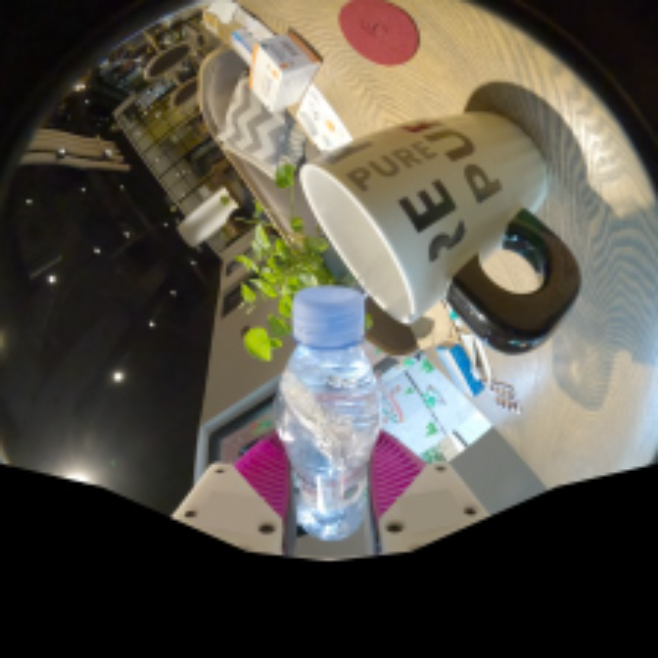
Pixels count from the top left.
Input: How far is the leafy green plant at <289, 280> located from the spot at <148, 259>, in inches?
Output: 181.4 in
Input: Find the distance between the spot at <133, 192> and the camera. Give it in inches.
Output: 147.3 in
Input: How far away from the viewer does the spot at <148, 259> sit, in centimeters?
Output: 355.2 cm
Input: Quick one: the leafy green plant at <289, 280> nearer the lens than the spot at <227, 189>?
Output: yes
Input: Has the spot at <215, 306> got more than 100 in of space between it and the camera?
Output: yes
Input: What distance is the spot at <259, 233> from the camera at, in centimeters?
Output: 37.0 cm
